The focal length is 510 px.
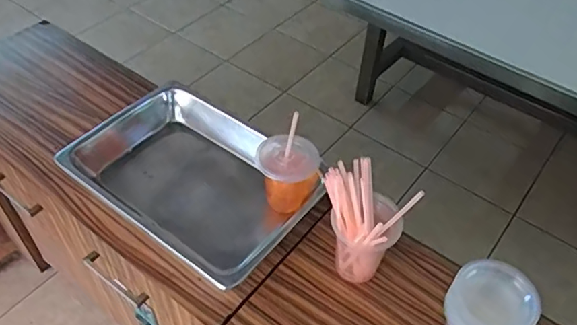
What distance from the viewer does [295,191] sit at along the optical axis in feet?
2.565

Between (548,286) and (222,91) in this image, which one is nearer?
(548,286)

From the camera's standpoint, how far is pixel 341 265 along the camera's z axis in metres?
0.704

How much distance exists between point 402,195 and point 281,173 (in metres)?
0.920

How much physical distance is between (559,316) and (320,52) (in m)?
1.257

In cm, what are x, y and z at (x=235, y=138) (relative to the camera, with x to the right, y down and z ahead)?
(-9.1, -4.1, 87.7)

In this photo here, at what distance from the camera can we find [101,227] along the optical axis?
0.792 meters

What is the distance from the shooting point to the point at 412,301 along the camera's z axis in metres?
0.698

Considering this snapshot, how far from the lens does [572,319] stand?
1.285 m

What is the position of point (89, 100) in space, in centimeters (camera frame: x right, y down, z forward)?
(-40.5, -12.6, 103.1)

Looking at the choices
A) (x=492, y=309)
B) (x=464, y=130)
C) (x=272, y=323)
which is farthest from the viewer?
(x=464, y=130)

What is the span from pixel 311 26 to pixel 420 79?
50.1 centimetres

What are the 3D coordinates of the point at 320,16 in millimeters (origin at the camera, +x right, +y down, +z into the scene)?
(133, -601, 2091)

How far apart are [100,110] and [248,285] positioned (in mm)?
545

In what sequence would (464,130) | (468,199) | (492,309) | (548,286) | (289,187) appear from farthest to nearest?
(464,130) → (468,199) → (548,286) → (289,187) → (492,309)

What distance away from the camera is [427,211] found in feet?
4.977

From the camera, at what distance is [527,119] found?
1841mm

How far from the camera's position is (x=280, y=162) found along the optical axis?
744 millimetres

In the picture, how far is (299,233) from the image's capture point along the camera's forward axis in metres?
0.759

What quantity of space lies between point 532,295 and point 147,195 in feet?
1.902

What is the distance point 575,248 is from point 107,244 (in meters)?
1.288

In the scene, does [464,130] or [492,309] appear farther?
[464,130]

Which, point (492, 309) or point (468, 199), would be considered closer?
point (492, 309)
